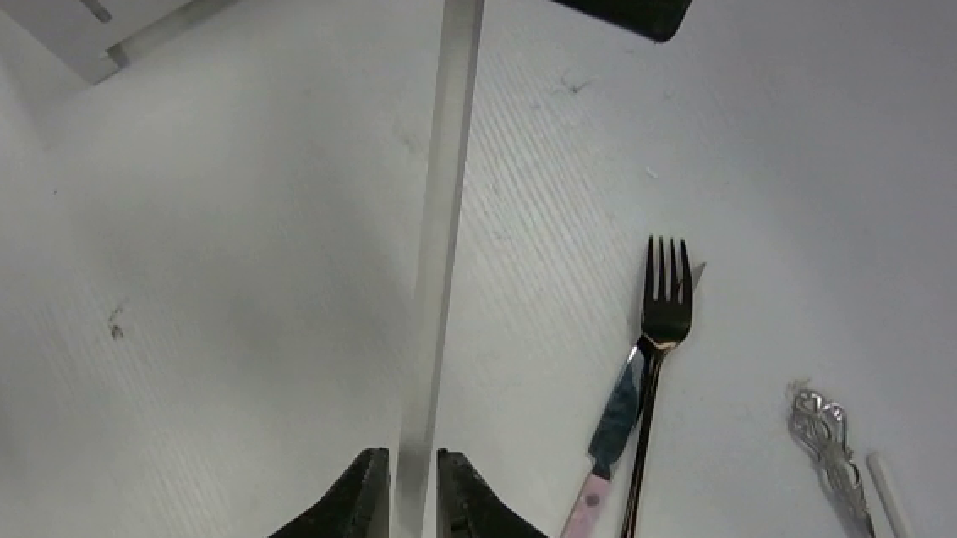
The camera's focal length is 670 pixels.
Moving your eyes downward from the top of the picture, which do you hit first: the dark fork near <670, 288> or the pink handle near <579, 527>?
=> the dark fork
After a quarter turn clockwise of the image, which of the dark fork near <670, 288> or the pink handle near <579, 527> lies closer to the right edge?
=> the dark fork
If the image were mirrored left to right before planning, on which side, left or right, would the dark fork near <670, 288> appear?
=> left
